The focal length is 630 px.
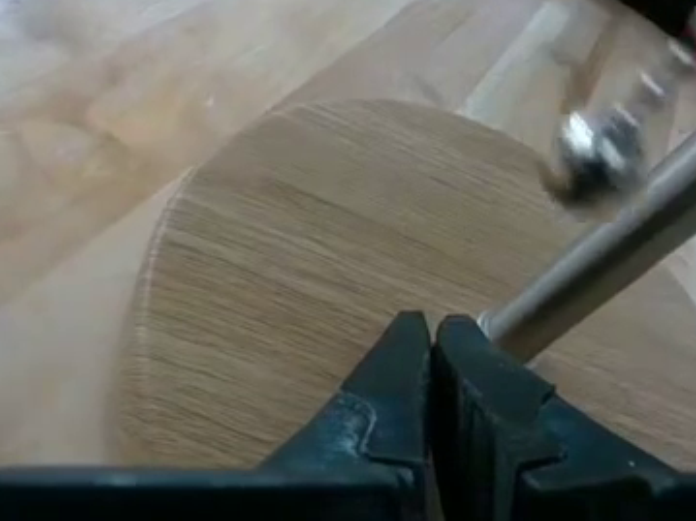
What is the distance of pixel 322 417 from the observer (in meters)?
0.07

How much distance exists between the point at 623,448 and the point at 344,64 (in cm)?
15.3

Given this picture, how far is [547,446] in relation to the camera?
6.1 centimetres

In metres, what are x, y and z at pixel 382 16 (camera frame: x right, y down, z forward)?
(0.012, -0.085, 0.214)

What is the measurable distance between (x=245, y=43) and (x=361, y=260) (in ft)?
0.25

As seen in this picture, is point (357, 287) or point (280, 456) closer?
point (280, 456)

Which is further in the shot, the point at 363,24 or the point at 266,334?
the point at 363,24

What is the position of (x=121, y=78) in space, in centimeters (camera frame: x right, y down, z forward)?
(-5.5, -4.4, 15.2)

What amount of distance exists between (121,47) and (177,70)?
14mm

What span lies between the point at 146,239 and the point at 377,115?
7.7cm

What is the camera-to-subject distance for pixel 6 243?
0.390 feet

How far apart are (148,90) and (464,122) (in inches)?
3.71

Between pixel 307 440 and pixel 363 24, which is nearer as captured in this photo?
pixel 307 440

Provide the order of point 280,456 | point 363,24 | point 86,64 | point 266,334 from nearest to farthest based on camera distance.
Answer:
1. point 280,456
2. point 266,334
3. point 86,64
4. point 363,24

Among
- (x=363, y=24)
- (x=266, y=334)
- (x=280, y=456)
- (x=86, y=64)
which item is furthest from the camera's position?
(x=363, y=24)

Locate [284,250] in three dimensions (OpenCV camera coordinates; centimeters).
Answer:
(-1.4, -0.2, 13.8)

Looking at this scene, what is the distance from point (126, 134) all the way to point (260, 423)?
7.3 cm

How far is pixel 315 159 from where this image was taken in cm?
15.8

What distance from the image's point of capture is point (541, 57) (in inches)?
9.59

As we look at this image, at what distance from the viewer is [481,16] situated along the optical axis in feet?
0.80

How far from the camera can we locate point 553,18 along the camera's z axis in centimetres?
26.8

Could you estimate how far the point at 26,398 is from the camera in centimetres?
10.5

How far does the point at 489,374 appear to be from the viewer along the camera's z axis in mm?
79
